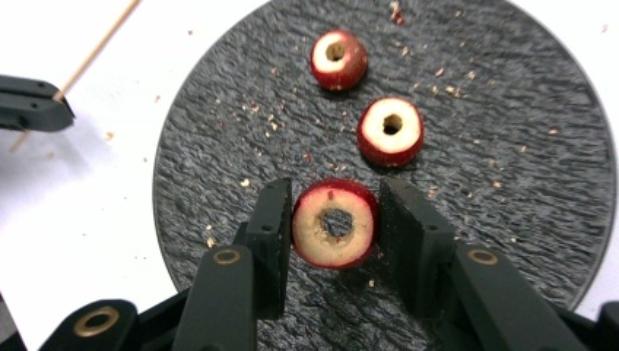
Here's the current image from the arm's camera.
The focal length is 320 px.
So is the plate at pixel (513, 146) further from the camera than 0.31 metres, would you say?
no

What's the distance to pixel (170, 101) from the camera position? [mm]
Estimated at 213 millimetres.

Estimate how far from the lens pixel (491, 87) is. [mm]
I'd estimate 150 millimetres.

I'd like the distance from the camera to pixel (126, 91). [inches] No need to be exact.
I'd say 9 inches.

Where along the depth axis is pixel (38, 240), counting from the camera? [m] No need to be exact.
Around 0.21 metres.

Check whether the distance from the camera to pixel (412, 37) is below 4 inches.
no

